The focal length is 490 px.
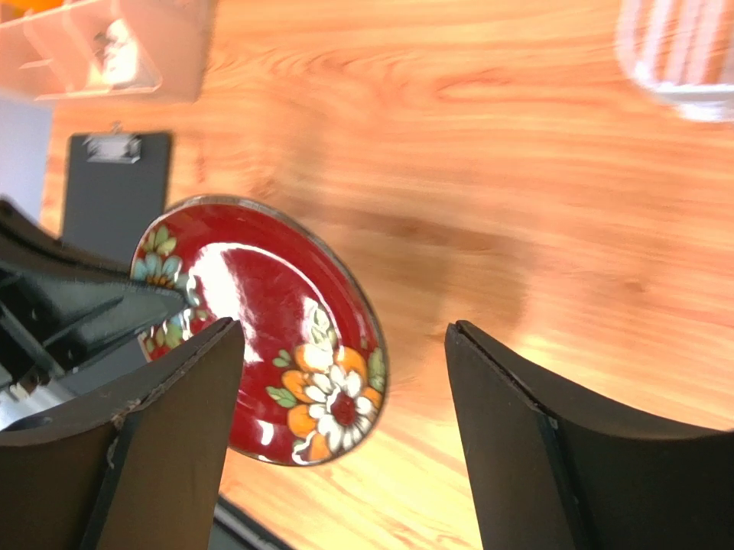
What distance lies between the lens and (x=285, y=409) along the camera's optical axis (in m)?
0.248

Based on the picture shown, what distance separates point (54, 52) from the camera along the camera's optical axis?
490mm

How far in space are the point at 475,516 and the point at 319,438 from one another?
132 mm

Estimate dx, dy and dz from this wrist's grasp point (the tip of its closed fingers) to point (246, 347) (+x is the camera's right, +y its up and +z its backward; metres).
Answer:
(-0.054, -0.021, -0.102)

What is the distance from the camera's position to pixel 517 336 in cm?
29.6

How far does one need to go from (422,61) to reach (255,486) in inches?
14.05

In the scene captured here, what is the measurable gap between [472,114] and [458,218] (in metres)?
0.065

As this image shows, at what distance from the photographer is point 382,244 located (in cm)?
34.7

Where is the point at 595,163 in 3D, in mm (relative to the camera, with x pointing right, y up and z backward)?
(124, 61, -273)

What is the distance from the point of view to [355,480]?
0.357m

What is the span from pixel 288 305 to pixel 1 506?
18.4 cm

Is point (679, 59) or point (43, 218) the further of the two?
point (43, 218)

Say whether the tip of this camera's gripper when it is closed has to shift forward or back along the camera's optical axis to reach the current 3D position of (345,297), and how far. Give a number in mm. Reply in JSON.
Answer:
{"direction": "forward", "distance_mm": 69}

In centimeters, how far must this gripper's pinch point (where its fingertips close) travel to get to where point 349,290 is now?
6.9

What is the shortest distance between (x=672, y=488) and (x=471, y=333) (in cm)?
7.6

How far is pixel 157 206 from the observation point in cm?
48.7

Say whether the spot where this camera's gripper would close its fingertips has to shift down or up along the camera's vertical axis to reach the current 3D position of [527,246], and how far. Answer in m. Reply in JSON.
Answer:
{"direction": "up", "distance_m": 0.033}

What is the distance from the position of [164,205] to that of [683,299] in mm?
437

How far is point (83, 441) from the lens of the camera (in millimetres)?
61

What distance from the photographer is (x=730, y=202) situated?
0.241 metres

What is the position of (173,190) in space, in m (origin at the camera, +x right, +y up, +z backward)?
(-0.191, 0.083, -0.477)

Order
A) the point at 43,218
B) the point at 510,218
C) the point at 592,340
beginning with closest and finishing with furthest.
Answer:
the point at 592,340, the point at 510,218, the point at 43,218

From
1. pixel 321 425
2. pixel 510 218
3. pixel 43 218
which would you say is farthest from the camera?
pixel 43 218

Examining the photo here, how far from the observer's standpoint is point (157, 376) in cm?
9.8

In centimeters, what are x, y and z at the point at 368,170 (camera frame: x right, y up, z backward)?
(0.1, 7.5, -35.4)

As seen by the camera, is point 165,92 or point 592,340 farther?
point 165,92

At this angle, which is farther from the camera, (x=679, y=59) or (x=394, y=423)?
(x=394, y=423)
